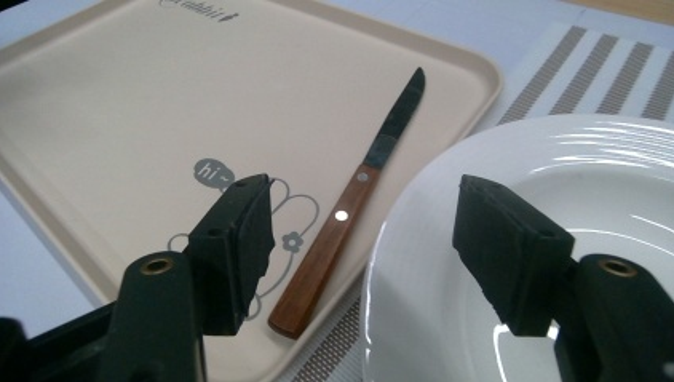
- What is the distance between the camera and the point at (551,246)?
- 2.7 inches
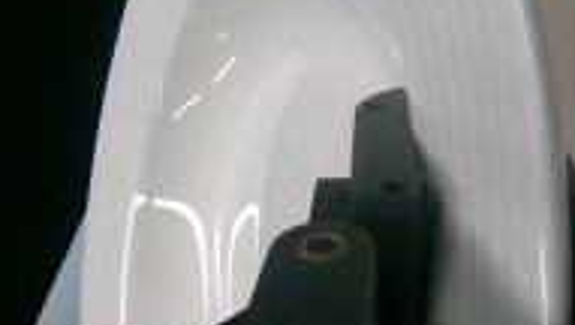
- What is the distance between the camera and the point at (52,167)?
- 43.2 inches
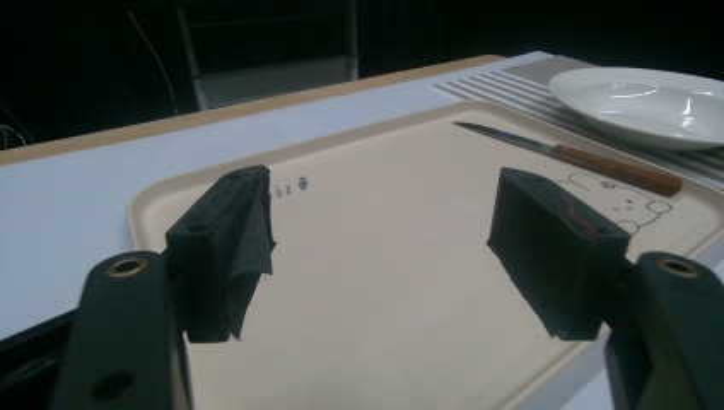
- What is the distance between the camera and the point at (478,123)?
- 15.8 inches
